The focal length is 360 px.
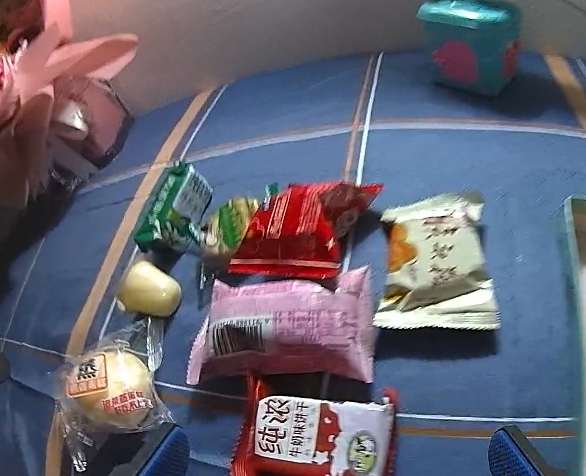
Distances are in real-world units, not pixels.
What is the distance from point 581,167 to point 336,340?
0.736 feet

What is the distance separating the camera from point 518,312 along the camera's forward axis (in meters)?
0.167

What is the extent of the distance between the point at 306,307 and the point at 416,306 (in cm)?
6.0

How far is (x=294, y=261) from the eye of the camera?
199 millimetres

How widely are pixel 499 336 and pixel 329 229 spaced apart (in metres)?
0.108

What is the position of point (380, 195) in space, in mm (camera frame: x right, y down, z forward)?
(60, -31, 246)

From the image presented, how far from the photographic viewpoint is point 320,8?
35.5 cm

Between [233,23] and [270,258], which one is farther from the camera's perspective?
[233,23]

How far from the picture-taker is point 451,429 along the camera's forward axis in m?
0.145

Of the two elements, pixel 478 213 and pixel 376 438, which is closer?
pixel 376 438

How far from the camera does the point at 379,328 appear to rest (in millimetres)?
191

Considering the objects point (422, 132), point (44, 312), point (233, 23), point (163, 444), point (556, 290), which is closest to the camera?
point (163, 444)

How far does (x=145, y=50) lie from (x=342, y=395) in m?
0.493

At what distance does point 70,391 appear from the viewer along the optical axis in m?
0.182

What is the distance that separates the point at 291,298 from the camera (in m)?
0.182

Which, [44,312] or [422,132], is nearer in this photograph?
[422,132]

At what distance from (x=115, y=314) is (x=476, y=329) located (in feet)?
0.894

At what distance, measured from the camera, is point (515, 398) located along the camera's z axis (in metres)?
0.142

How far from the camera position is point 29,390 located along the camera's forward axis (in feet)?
0.902

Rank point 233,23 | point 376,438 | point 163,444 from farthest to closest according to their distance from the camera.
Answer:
1. point 233,23
2. point 376,438
3. point 163,444

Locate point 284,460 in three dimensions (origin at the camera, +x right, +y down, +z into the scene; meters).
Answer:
(-0.006, 0.101, 0.143)

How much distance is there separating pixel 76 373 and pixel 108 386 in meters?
0.028

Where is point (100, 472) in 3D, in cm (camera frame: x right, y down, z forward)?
(-14.9, 15.9, 19.6)
